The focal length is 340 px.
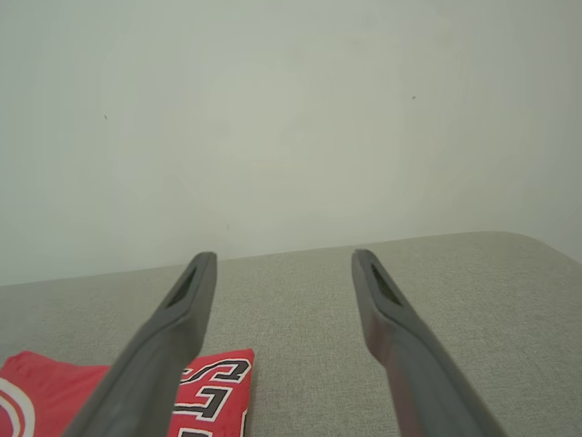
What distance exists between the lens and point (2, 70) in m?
0.640

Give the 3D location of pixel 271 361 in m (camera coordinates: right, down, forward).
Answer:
(-0.017, 0.125, 0.287)

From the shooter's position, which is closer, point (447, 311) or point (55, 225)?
point (447, 311)

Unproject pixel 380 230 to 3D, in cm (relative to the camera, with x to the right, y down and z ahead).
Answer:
(18.7, 2.4, 70.4)

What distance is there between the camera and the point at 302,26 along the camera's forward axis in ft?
1.996

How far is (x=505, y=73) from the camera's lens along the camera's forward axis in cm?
61.9

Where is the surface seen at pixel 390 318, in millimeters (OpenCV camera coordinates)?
(24, 24, 81)

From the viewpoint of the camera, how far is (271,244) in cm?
72.1

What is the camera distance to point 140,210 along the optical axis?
2.318 feet

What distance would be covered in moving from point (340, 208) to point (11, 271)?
2.459 feet

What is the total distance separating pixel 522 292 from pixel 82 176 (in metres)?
0.762

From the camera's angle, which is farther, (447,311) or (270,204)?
(270,204)

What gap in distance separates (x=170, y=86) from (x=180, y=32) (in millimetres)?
90

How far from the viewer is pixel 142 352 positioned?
71mm

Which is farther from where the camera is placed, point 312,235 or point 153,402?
point 312,235

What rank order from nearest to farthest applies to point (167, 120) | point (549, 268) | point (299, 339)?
point (299, 339) < point (549, 268) < point (167, 120)

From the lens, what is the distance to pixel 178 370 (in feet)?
0.251

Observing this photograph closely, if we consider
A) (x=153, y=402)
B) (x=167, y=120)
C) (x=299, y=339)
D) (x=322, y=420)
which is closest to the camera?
(x=153, y=402)

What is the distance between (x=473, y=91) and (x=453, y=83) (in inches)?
1.54

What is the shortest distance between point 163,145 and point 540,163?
0.732 m

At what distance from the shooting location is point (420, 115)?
64.2 centimetres

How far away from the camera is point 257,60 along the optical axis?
2.047 ft

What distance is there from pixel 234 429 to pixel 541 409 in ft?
0.695
